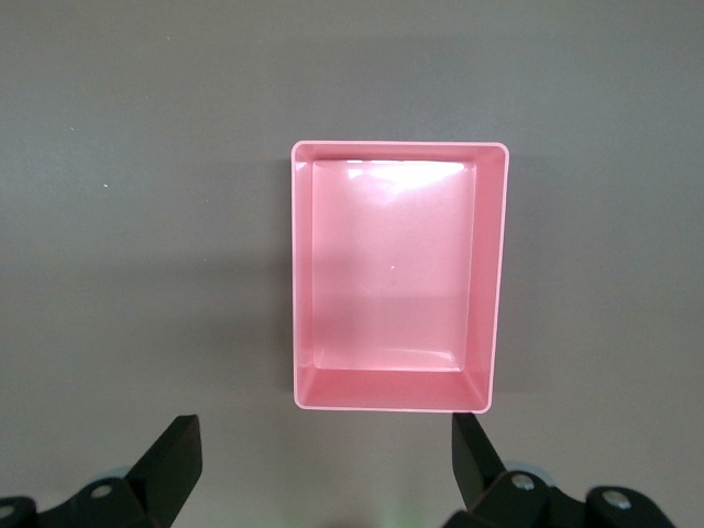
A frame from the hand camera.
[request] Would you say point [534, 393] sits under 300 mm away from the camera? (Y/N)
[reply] N
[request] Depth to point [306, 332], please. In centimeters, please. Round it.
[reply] 57 cm
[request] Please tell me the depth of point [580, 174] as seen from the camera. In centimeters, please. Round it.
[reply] 56 cm
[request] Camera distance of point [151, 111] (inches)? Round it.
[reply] 22 in
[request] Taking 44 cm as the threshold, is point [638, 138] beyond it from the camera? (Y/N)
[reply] Y
